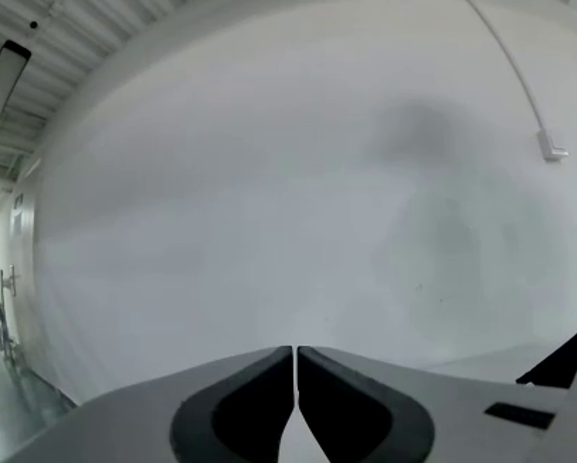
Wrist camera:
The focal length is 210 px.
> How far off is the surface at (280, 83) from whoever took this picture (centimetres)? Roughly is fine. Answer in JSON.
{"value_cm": 60}
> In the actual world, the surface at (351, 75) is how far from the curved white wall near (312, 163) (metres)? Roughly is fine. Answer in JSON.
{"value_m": 0.31}
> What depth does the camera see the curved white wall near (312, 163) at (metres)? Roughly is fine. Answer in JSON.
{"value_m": 0.56}
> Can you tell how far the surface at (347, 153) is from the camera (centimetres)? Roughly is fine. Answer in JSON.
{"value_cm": 53}
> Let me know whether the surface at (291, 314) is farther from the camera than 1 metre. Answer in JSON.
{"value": false}
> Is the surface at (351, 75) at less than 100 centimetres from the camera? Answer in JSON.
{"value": true}
